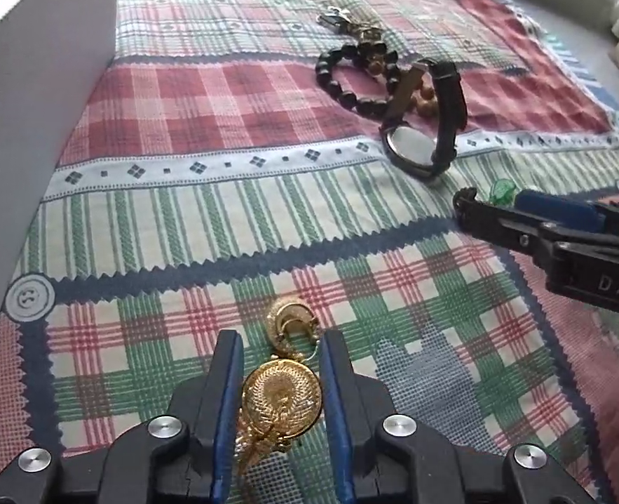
How far does pixel 267,133 lie from the point of view of this shot?
[A] 12 centimetres
[B] 25 centimetres
[C] 35 centimetres
[D] 17 centimetres
-> B
what depth is pixel 405,35 at
[A] 71 centimetres
[B] 135 centimetres
[C] 20 centimetres
[D] 38 centimetres
-> D
Need to know if pixel 123,380 is further from the camera than pixel 470,397.
[A] No
[B] Yes
-> A
I'm trying to tell which is farther from the camera, pixel 561,102 or pixel 603,231.
[A] pixel 603,231
[B] pixel 561,102
-> B
what is distance of pixel 475,222 to the camera
[A] 24 centimetres
[B] 52 centimetres
[C] 11 centimetres
-> A
How far do you reckon pixel 267,133 is from pixel 405,35?
[A] 49 centimetres
[B] 22 centimetres
-> B
